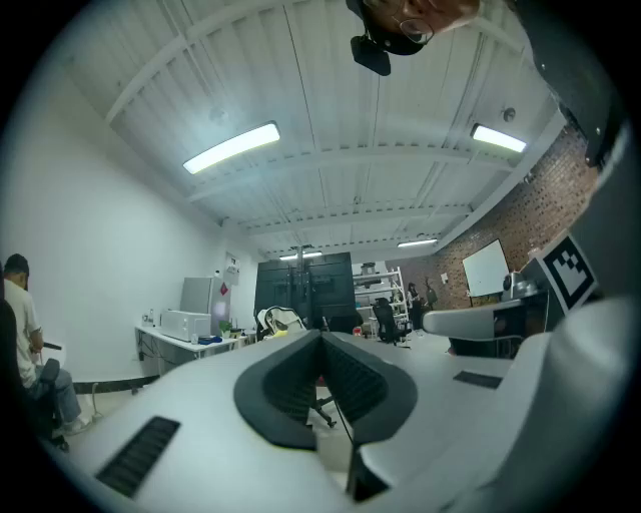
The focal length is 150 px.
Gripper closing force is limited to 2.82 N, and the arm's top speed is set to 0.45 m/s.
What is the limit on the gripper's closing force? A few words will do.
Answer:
2.82 N
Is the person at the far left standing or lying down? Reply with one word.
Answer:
Sitting
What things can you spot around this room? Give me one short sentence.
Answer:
There are people, desks, a microwave, a fridge, shelves, a whiteboard, ceiling lights and a black-and-white square marker.
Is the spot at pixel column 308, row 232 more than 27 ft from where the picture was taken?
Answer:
no
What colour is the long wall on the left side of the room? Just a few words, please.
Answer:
Plain white
